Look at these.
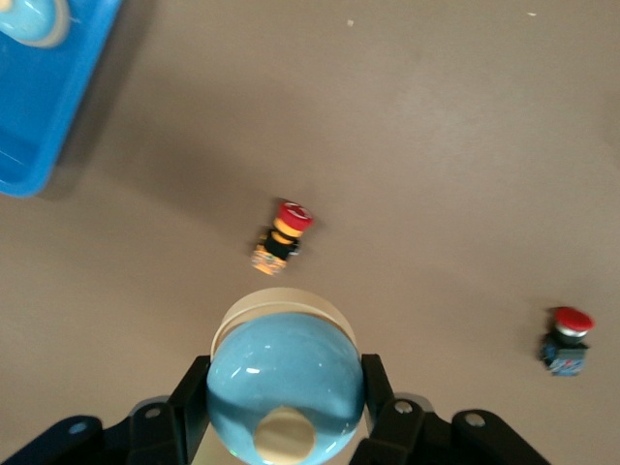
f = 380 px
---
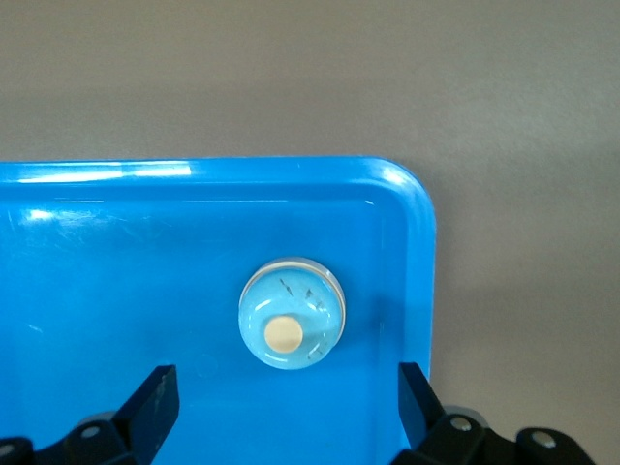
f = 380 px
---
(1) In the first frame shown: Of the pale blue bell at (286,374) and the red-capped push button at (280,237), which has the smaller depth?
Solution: The nearer one is the pale blue bell.
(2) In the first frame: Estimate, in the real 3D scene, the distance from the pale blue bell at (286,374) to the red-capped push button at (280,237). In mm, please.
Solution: About 279 millimeters, straight-line.
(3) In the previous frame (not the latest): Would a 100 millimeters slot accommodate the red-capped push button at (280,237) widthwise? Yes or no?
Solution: Yes
